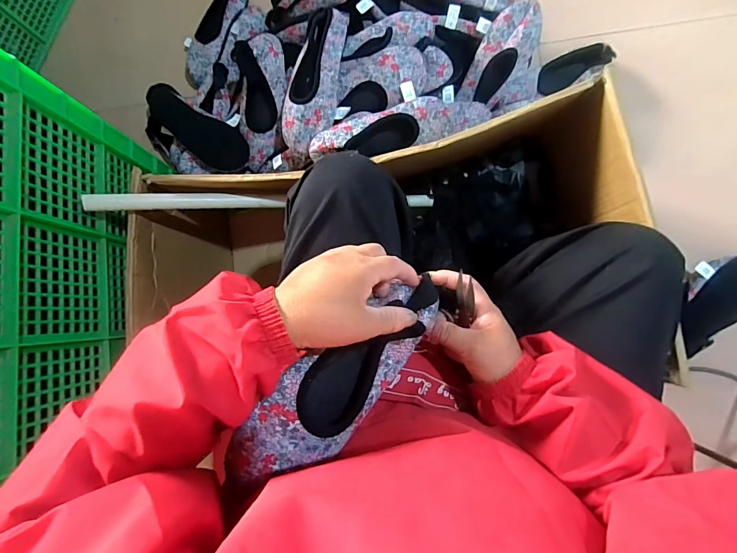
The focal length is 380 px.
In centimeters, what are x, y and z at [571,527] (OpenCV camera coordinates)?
(12.8, 15.9, 24.8)

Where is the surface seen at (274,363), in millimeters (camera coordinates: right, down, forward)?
(-69, 63, 276)

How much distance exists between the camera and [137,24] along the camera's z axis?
979 mm

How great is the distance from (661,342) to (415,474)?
36.8cm

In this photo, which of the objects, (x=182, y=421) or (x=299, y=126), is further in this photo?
(x=299, y=126)

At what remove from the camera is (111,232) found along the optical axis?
0.602 metres

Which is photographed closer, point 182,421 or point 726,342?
point 182,421

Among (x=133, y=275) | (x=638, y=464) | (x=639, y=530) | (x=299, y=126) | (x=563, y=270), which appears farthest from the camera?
(x=299, y=126)

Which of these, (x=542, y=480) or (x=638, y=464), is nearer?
(x=542, y=480)

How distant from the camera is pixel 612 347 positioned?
44.5cm

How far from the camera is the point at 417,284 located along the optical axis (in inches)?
14.58

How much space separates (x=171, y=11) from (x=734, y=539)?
1.384 meters

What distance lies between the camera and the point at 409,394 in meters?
0.401

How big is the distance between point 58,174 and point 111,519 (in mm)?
495

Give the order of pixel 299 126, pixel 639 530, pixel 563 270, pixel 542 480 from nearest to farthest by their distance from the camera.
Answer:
pixel 639 530 → pixel 542 480 → pixel 563 270 → pixel 299 126

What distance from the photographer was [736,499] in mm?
305

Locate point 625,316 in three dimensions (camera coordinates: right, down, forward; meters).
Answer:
(0.291, 0.046, 0.449)

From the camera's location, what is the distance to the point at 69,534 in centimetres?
22.0

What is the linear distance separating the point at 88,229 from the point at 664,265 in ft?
2.531

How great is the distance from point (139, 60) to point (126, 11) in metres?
0.120

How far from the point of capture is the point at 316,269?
317mm

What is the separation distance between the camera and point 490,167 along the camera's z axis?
2.466 feet

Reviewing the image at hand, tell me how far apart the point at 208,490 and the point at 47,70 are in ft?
3.616
